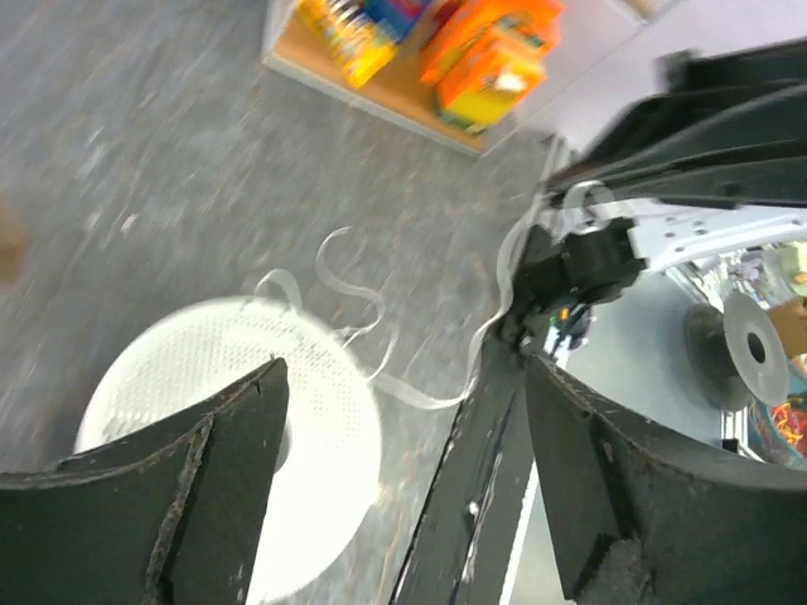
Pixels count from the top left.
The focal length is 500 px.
In the pointing direction, the distance still to close between the jaws and the brown box at (13,238) is 140 millimetres.
Measured at the fingertips, my distance to the white perforated spool at (206,345) is 229 millimetres.
The side offset from the fingertips to the brown box at (13,238) works out to 236 millimetres to the left.
